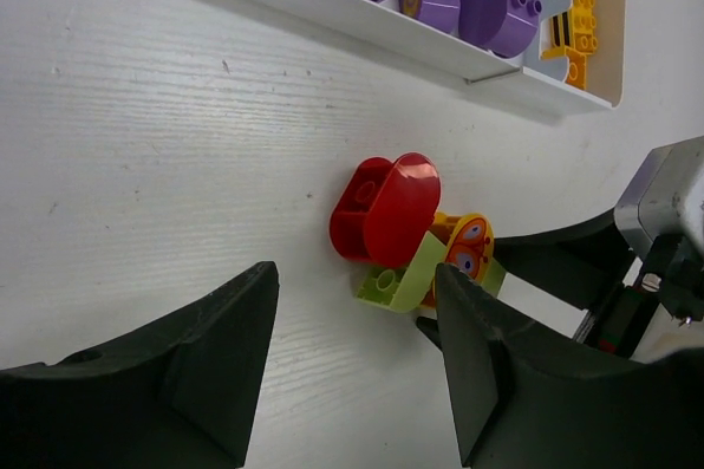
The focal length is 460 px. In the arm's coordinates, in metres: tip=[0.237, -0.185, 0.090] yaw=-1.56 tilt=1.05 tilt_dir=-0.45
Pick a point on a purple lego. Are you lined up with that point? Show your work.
Purple lego: at (500, 17)
Where the gripper would land if it went straight down: (253, 257)
Gap right in the picture ≈ 0.134 m
Gap up in the picture ≈ 0.137 m
Picture right, in the arm's axes = (cos(yaw), sin(yaw)) = (cos(-1.56), sin(-1.56)) = (0.011, -1.000)
Picture up, in the arm's axes = (-sin(yaw), cos(yaw)) = (1.000, 0.011)
Move = gap right × picture right + gap up × picture up = 0.134 × (0.011, -1.000) + 0.137 × (1.000, 0.011) = (0.138, -0.132) m
Target = tip + move = (0.237, -0.185) + (0.138, -0.132) = (0.375, -0.317) m
Distance to move = √(0.138² + (-0.132)²) = 0.191 m
Lined up (within 0.02 m)? 0.191 ≥ 0.02, so no
